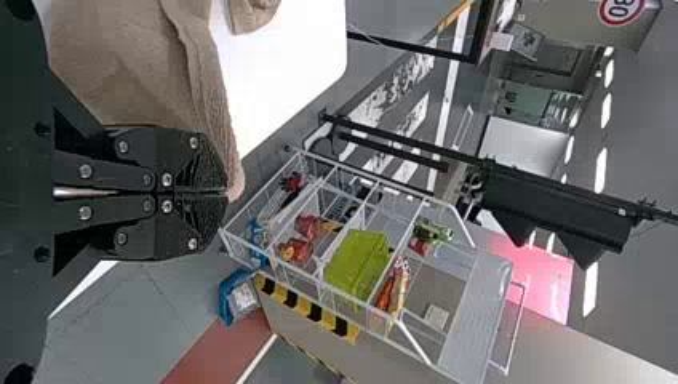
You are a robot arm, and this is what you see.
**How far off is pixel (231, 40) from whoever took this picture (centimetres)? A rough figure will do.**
54 cm or so.

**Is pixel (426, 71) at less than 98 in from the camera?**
No.

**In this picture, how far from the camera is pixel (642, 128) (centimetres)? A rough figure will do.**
Somewhere near 540 cm.

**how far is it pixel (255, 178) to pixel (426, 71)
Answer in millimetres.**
2873 mm

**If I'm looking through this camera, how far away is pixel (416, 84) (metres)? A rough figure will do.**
3.92 m from the camera.

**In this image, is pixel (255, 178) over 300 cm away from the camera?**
No.

